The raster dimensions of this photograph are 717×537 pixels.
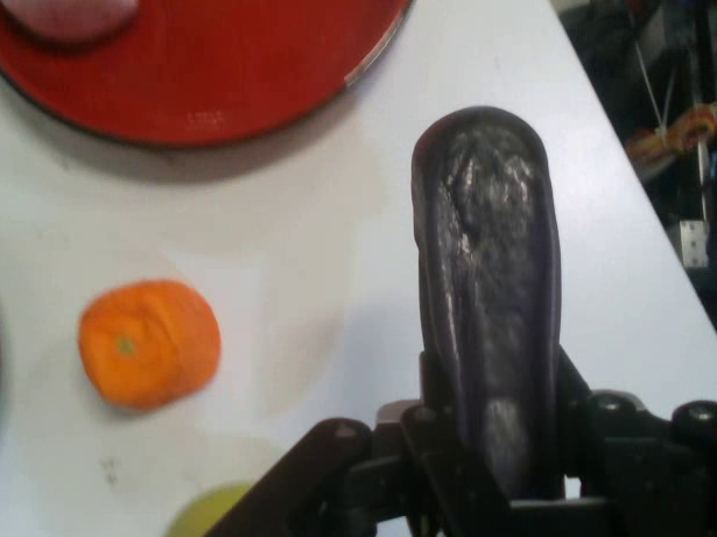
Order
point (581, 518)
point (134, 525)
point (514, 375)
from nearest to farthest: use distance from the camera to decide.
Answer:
point (581, 518)
point (514, 375)
point (134, 525)

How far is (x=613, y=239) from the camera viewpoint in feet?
1.19

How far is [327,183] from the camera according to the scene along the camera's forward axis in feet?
1.21

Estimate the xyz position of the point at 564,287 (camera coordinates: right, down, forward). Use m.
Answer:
(0.105, 0.009, 0.358)

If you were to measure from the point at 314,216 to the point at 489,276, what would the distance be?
210 millimetres

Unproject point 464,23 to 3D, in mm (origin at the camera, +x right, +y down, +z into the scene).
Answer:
(57, -132, 380)

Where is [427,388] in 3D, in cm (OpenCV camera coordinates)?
(1.6, 2.8, 16.1)

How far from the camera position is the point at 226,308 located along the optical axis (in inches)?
14.10

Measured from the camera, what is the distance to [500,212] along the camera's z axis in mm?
168

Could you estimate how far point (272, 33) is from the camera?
377mm

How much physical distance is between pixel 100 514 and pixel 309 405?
11.2cm

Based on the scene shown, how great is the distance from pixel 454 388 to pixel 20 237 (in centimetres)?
28.8

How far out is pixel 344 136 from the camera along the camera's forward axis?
371 mm

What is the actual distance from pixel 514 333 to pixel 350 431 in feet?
0.16

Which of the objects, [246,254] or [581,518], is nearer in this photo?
[581,518]

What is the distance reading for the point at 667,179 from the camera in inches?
25.24

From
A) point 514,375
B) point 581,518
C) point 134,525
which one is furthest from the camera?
point 134,525

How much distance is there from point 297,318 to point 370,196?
0.07 meters

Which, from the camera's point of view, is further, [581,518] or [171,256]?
[171,256]

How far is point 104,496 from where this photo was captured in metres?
0.35

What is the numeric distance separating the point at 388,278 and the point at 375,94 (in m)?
0.10

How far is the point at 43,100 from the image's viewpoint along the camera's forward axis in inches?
13.62
